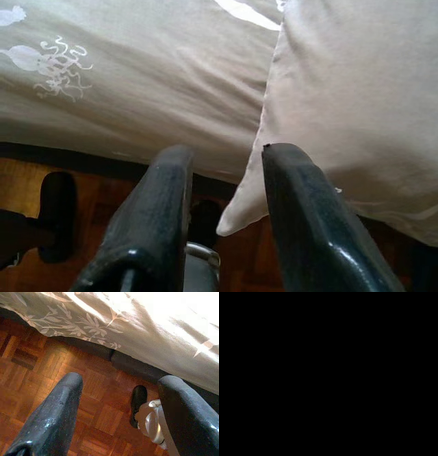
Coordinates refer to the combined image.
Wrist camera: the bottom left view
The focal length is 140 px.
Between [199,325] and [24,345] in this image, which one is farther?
[24,345]

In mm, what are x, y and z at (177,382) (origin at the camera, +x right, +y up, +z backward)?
(42, -5, -85)

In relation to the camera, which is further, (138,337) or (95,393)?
(95,393)

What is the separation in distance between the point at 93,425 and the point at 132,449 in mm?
233

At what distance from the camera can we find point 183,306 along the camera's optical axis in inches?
9.84

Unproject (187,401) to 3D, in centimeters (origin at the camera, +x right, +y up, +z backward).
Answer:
(3.8, -1.4, -6.7)

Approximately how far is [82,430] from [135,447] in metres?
0.280

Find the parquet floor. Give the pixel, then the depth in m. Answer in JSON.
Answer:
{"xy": [40, 370], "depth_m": 0.713}

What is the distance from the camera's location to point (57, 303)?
292mm

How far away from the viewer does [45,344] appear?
0.718 metres

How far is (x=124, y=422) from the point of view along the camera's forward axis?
2.295 ft

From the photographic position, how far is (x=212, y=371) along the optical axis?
0.965 feet

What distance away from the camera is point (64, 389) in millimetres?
72

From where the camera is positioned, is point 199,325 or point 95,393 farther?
point 95,393

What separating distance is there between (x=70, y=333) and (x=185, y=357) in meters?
0.310

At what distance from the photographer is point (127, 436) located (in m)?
0.696

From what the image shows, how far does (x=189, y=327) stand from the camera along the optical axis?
0.255 m

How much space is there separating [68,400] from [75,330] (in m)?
0.343
